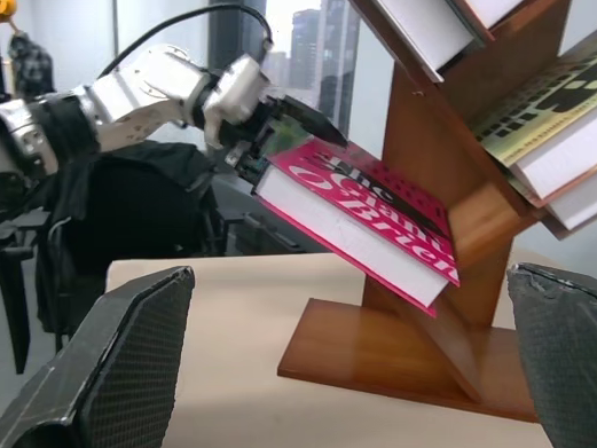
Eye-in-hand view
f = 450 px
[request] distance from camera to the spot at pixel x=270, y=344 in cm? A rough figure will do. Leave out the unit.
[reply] 48
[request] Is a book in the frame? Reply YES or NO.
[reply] YES
